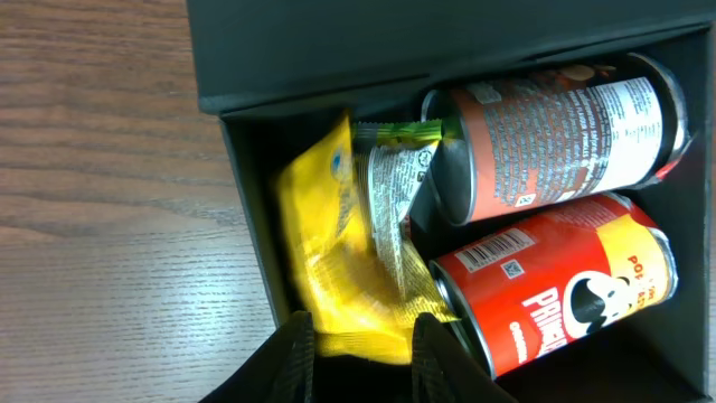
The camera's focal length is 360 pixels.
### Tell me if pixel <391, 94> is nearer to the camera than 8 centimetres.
no

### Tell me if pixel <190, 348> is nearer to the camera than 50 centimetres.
yes

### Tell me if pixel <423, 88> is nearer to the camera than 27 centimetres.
yes

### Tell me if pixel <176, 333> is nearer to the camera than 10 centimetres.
no

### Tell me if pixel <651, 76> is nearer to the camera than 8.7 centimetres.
no

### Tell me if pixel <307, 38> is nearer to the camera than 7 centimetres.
no

